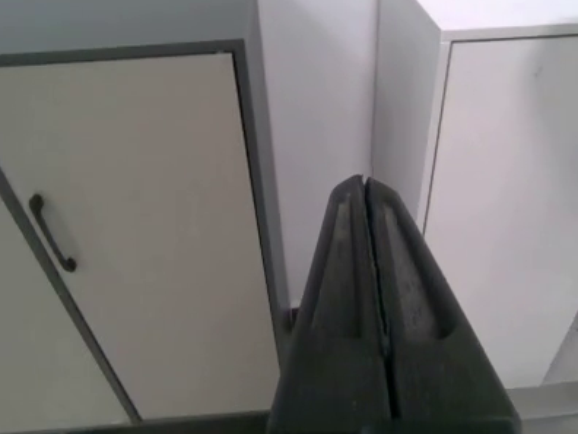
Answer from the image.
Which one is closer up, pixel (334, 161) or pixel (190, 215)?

pixel (190, 215)

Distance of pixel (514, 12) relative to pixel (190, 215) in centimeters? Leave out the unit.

39.0

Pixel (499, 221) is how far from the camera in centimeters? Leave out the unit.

56.2

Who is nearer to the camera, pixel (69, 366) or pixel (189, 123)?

pixel (189, 123)

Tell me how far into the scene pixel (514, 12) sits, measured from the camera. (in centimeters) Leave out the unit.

43.6

